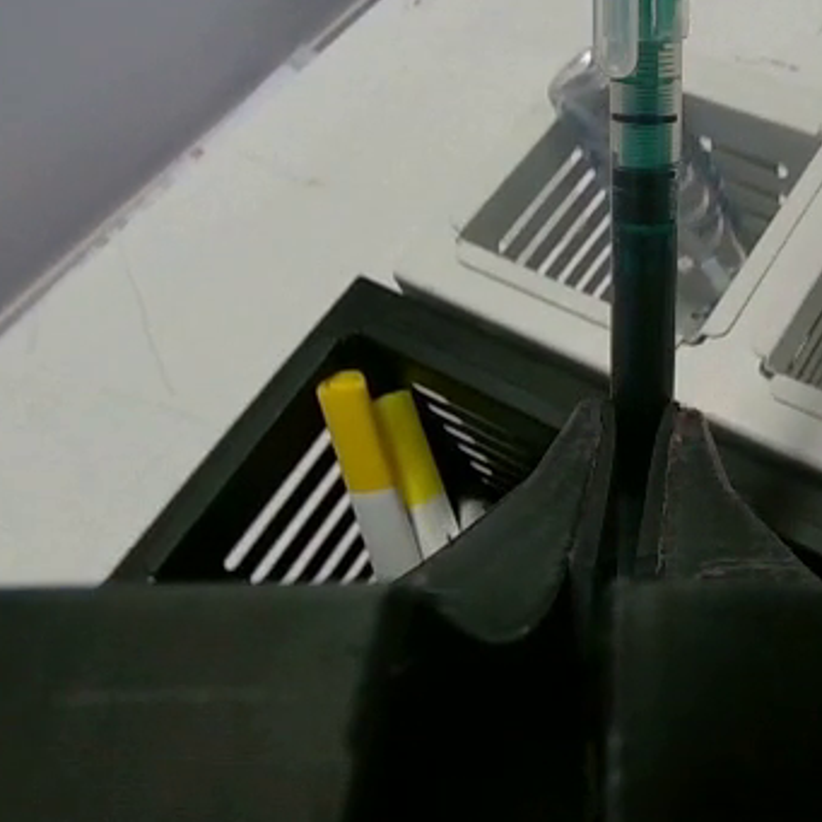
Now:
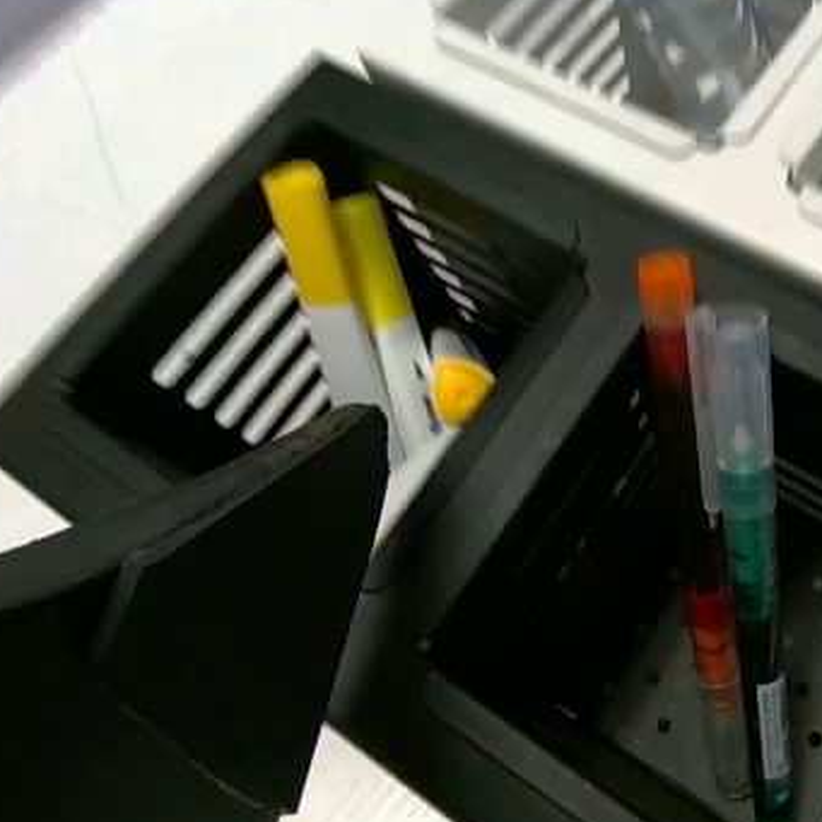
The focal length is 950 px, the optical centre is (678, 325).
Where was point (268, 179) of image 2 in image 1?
[321, 387]
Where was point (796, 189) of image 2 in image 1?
[768, 376]
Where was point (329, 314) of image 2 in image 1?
[373, 498]
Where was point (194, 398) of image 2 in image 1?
[255, 576]
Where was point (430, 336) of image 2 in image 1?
[459, 508]
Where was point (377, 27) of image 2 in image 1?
[407, 251]
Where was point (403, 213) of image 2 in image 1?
[434, 404]
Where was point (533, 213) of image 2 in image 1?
[548, 408]
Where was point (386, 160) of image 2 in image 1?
[418, 365]
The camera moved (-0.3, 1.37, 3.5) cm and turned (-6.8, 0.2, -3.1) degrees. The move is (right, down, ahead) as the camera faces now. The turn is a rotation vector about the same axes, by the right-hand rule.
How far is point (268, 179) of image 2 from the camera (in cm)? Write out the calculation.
In image 1: (321, 387)
Lens distortion: small
Corrected for the turn = (321, 387) rotated by (6.8, -0.2, 3.1) degrees = (317, 255)
Disparity in y = 255 - 179 = 76 px
Pixels from centre = 255 - 325 = -70 px
Depth = (focal length × move down - pixels from centre × move ahead) / disparity = (950 × 1.37 - (-70) × 3.5) / 76 = (1301.5 - (-245)) / 76 = 1546.5 / 76 = 20.3 cm
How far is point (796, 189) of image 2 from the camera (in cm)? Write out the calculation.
In image 1: (768, 376)
Lens distortion: small
Corrected for the turn = (768, 376) rotated by (6.8, -0.2, 3.1) degrees = (765, 268)
Disparity in y = 268 - 189 = 79 px
Pixels from centre = 268 - 325 = -57 px
Depth = (focal length × move down - pixels from centre × move ahead) / disparity = (950 × 1.37 - (-57) × 3.5) / 79 = (1301.5 - (-199.5)) / 79 = 1501 / 79 = 19.0 cm
